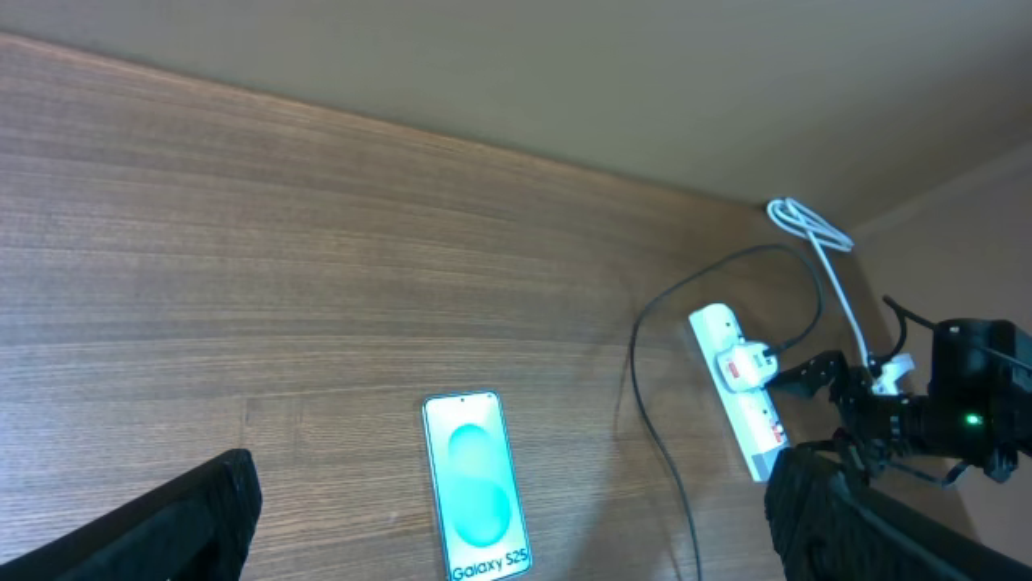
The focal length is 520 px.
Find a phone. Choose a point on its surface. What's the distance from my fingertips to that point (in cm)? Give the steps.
Where the fingertips would meet: pixel (511, 477), depth ≈ 9.5 cm
Phone: pixel (486, 541), depth ≈ 40.6 cm
Ahead = object depth − fingertip depth = 40.6 − 9.5 = 31.1 cm
Right of the fingertips ≈ -2.3 cm
Down from the fingertips ≈ 16.1 cm
Straight-line distance = √(ahead² + right² + down²) = √(31.1² + (-2.3)² + 16.1²) = 35.1 cm
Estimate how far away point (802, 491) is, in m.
0.085
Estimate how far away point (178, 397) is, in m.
0.353
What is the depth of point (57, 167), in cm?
37.5
